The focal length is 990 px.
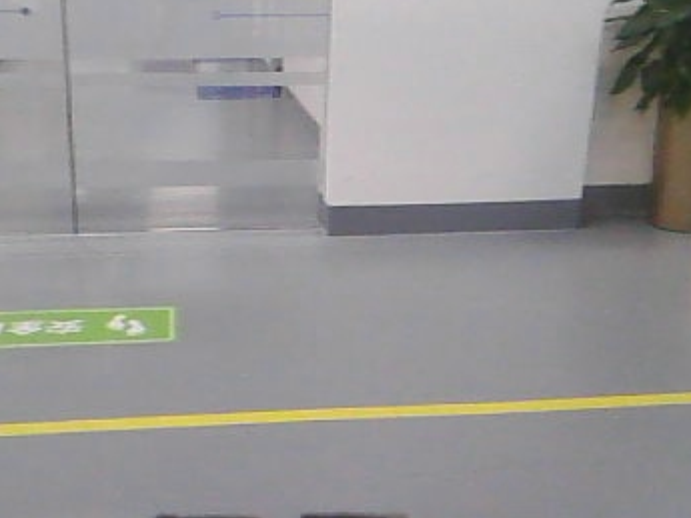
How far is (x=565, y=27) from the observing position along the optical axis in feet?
11.70

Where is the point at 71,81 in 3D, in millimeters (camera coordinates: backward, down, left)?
(-3324, -613, 939)

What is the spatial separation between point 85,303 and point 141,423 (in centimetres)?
82.7

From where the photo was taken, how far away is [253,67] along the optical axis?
3.42 meters

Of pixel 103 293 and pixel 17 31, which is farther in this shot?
pixel 17 31

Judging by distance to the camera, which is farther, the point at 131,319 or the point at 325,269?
the point at 325,269

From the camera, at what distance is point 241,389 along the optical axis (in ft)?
7.57

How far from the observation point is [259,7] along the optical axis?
11.042 ft

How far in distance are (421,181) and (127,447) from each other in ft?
6.21

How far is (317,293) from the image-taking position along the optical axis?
2.96 meters

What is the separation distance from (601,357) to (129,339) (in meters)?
1.23

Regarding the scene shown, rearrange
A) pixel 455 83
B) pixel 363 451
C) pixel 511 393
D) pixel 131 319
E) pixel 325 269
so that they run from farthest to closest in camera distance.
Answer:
1. pixel 455 83
2. pixel 325 269
3. pixel 131 319
4. pixel 511 393
5. pixel 363 451

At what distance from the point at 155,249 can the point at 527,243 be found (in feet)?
4.28

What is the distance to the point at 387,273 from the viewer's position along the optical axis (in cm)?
316.0

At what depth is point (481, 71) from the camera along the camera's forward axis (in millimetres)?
3548

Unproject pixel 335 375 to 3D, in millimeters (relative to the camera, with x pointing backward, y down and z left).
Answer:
(-2400, 287, 22)

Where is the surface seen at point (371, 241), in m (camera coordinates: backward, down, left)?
(-3.496, -0.063, -0.095)

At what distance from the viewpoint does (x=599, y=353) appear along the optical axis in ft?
8.44

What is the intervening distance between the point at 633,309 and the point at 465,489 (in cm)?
117.7

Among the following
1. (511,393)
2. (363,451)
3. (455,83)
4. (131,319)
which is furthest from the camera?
(455,83)

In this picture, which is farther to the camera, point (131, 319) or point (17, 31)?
point (17, 31)

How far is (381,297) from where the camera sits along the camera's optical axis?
9.619 ft

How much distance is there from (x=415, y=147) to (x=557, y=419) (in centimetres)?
158.1
